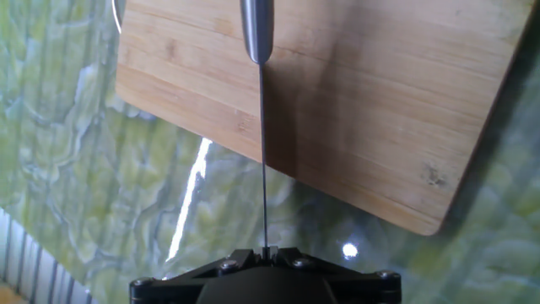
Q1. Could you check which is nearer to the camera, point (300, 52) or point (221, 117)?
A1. Point (300, 52)

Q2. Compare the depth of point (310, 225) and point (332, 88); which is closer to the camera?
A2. Point (332, 88)

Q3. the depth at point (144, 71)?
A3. Approximately 14.9 in

